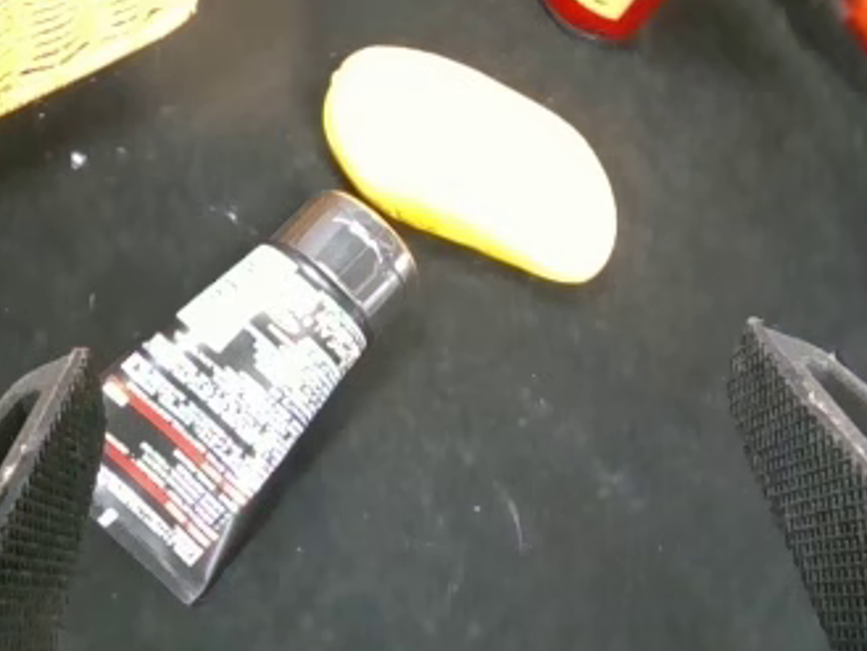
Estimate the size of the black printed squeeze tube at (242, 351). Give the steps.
Actual size: about 13.1 cm
Endpoints: (118, 540), (346, 195)
Apparent size = sqrt((346 - 118)^2 + (540 - 195)^2) = 414 px
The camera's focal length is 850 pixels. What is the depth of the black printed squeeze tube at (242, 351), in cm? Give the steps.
Distance = focal length * actual size / apparent size = 850 * 13.1 / 414 = 26.9 cm
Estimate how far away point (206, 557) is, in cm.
26.1
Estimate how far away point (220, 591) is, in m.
0.266
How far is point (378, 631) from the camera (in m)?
0.276
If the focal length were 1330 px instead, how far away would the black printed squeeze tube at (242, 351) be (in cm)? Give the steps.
Distance = focal length * actual size / apparent size = 1330 * 13.1 / 414 = 42.1 cm
